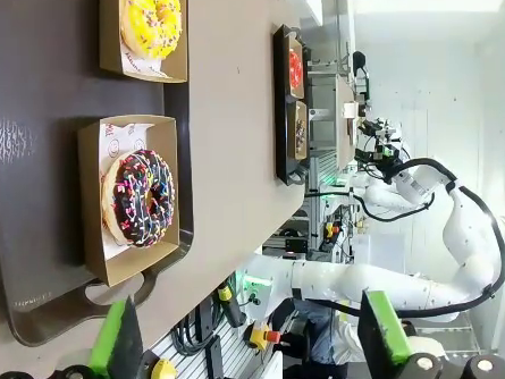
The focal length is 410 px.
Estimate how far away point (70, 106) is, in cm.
32.8
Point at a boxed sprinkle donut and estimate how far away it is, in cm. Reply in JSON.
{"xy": [128, 159], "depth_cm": 36.1}
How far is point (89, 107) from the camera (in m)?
0.35
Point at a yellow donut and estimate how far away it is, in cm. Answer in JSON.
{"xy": [151, 28], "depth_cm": 37.5}
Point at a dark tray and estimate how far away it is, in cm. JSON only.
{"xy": [48, 90], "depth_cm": 30.3}
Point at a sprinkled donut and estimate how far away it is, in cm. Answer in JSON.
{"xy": [139, 193], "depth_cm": 36.5}
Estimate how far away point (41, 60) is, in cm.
29.3
